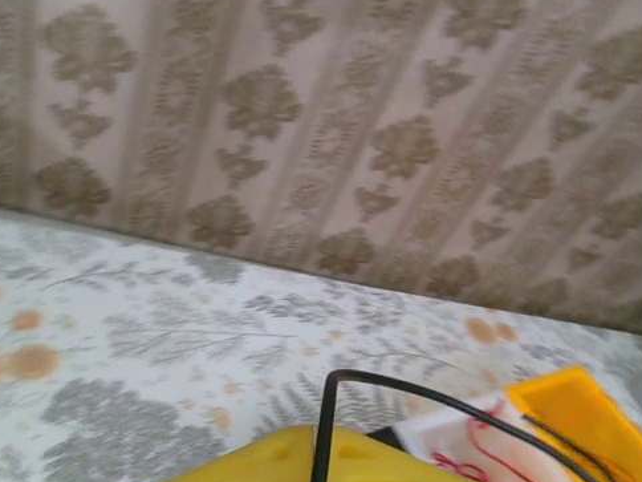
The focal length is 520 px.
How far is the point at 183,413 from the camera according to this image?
0.380m

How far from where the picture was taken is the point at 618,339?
0.707 m

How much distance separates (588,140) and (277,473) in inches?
20.93

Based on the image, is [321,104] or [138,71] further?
[321,104]

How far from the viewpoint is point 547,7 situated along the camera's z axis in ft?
1.391

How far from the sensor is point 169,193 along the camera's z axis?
0.493 meters

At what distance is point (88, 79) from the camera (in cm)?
41.3

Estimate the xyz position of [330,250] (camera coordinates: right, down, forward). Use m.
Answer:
(0.010, 0.011, 0.566)

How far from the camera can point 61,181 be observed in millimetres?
470

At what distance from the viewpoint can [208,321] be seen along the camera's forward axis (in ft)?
1.487

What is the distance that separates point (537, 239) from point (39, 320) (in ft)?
1.681

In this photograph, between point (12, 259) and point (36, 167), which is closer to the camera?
point (12, 259)

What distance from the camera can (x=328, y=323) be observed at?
20.11 inches

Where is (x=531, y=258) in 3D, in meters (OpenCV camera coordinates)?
(0.246, 0.021, 0.613)

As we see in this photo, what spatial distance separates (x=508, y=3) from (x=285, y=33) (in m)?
0.178

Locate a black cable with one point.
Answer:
[325, 402]

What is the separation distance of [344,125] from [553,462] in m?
0.321
